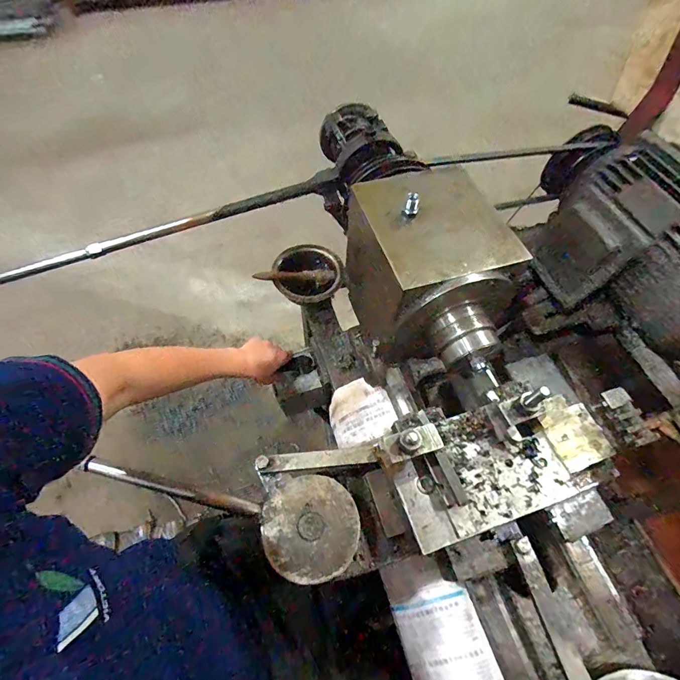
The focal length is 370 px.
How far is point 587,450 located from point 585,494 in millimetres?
50

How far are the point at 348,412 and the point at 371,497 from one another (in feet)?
0.714

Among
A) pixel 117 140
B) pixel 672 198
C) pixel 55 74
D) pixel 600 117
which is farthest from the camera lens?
pixel 600 117

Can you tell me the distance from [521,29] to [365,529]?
0.778 metres

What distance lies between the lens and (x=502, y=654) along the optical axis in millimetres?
375

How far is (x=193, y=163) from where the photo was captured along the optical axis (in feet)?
1.457

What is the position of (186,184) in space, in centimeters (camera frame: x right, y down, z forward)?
(-20.1, -20.3, 48.9)

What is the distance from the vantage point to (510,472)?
0.388 metres

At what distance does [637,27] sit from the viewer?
0.617 metres

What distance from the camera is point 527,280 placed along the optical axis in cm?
61.0

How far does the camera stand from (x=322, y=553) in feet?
1.214

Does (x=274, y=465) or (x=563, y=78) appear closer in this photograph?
(x=274, y=465)

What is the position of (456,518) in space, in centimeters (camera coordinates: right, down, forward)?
(11.3, 17.3, 36.4)

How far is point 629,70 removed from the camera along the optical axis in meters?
0.665

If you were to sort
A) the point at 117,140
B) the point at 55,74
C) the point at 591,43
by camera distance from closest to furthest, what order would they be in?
the point at 55,74 < the point at 117,140 < the point at 591,43

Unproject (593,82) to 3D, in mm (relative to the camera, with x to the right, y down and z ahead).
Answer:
(465, -472, 686)

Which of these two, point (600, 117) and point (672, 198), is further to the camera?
point (600, 117)

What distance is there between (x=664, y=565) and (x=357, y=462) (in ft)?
1.518

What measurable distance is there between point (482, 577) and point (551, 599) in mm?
64

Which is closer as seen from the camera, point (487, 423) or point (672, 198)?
point (487, 423)

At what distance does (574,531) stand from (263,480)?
348 millimetres

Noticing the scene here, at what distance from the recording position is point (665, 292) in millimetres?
522

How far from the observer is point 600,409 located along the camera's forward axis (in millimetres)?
457
